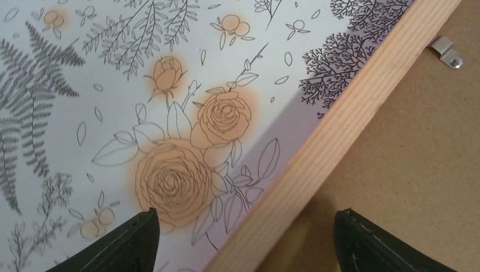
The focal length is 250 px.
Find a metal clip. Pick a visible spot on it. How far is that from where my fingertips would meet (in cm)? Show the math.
Where the fingertips would meet: at (245, 224), depth ≈ 9.5 cm
Metal clip: at (452, 59), depth ≈ 10.7 cm
Ahead = object depth − fingertip depth = 10.7 − 9.5 = 1.2 cm
Right of the fingertips ≈ 9.2 cm
Down from the fingertips ≈ -6.8 cm
Total distance = √(ahead² + right² + down²) = √(1.2² + 9.2² + (-6.8)²) = 11.5 cm
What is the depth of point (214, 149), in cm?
12.1
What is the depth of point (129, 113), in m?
0.129
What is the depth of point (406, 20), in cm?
10.5
